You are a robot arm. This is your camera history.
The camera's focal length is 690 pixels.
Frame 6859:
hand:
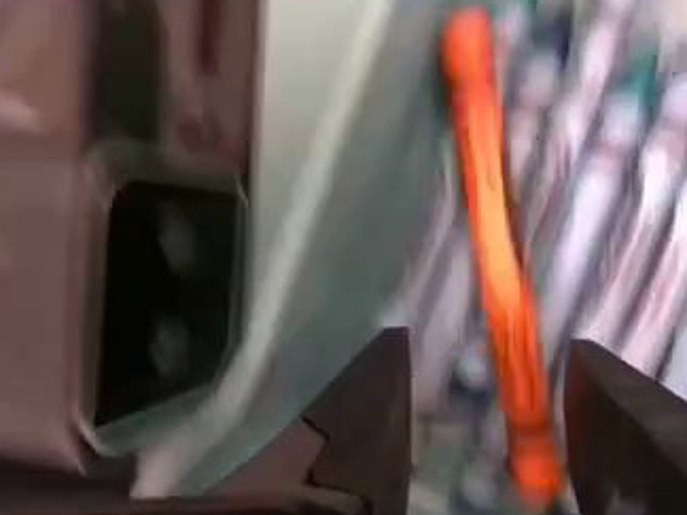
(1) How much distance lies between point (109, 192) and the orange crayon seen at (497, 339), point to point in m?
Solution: Going straight from point (109, 192) to the orange crayon seen at (497, 339) covers 0.066 metres.
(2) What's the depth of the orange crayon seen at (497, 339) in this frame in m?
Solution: From the viewpoint of this photo, the orange crayon seen at (497, 339) is 0.117 metres away.
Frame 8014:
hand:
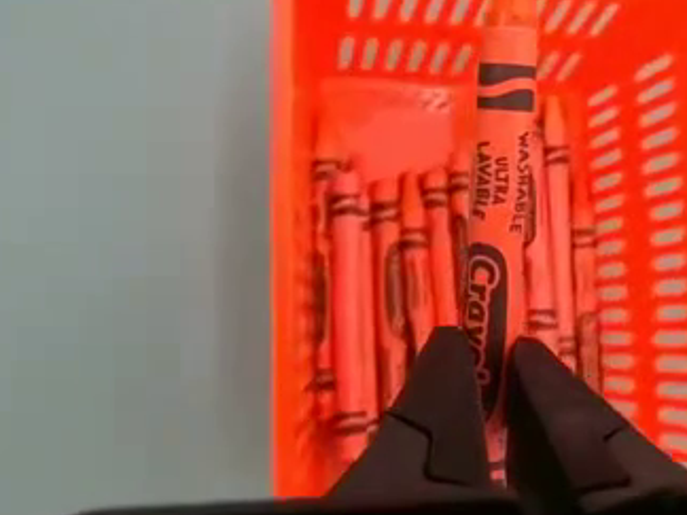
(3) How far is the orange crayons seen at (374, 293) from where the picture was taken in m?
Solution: Measured from the camera, the orange crayons seen at (374, 293) is 0.199 metres away.
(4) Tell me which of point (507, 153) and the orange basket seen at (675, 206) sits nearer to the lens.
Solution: Looking at point (507, 153) and the orange basket seen at (675, 206), what sits nearer the lens is point (507, 153).
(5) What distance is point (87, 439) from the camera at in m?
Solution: Along the camera's viewing axis, point (87, 439) is 0.192 metres out.
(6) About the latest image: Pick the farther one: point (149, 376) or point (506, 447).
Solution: Comparing point (506, 447) and point (149, 376), the more distant object is point (149, 376).
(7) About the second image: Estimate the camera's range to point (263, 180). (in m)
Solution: Along the camera's viewing axis, point (263, 180) is 0.207 metres out.
